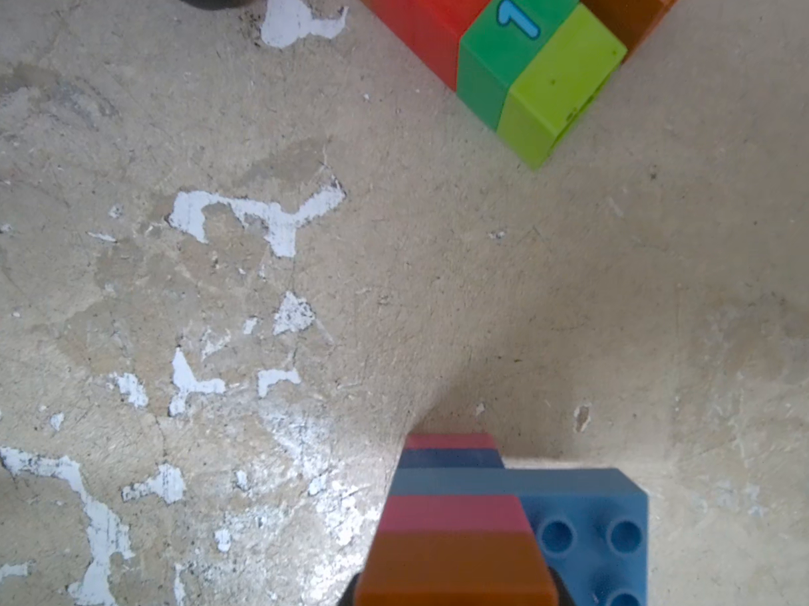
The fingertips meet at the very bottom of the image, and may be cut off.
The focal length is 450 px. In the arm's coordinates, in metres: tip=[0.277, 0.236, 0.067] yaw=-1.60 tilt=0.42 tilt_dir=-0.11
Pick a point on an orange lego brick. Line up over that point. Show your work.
Orange lego brick: at (457, 593)
Where the gripper would land: (450, 597)
Gap right in the picture: about 0.001 m
Gap up in the picture: about 0.015 m
Picture right, in the arm's axes = (cos(yaw), sin(yaw)) = (cos(-1.60), sin(-1.60)) = (-0.029, -1.000)
Picture up, in the arm's axes = (-sin(yaw), cos(yaw)) = (1.000, -0.029)
Move = gap right * picture right + gap up * picture up = 0.001 * (-0.029, -1.000) + 0.015 * (1.000, -0.029) = (0.015, -0.001) m
New position = tip + move = (0.277, 0.236) + (0.015, -0.001) = (0.292, 0.235) m
Length of the move = sqrt(0.015^2 + (-0.001)^2) = 0.015 m
Lined up to begin with (within 0.02 m)? 0.015 < 0.02, so yes
